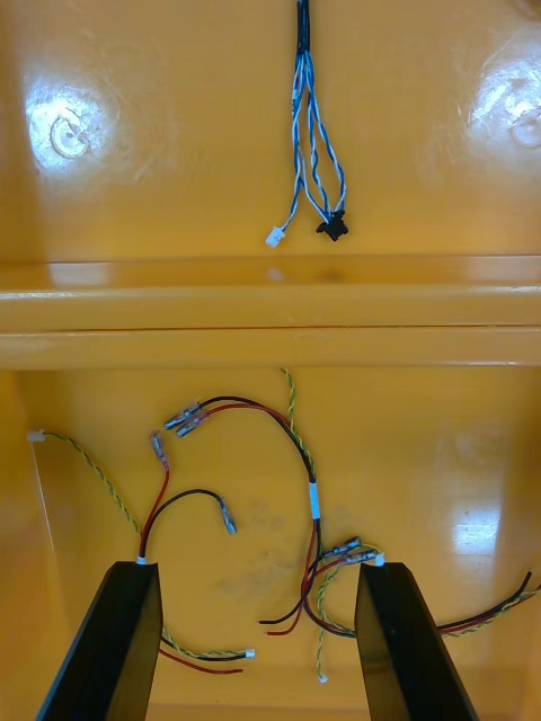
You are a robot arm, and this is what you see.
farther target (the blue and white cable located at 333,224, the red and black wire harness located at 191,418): the red and black wire harness
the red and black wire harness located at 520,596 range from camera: 0.267 metres
